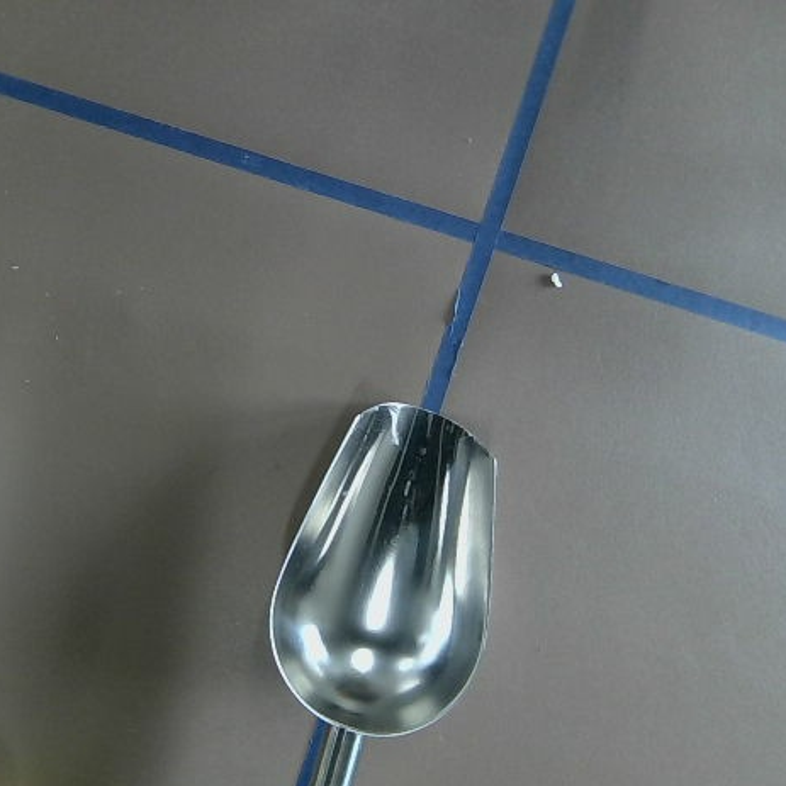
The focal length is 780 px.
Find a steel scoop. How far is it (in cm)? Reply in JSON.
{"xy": [381, 598], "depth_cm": 37.0}
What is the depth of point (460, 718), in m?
0.39
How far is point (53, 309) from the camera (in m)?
0.39
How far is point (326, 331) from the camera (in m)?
0.38
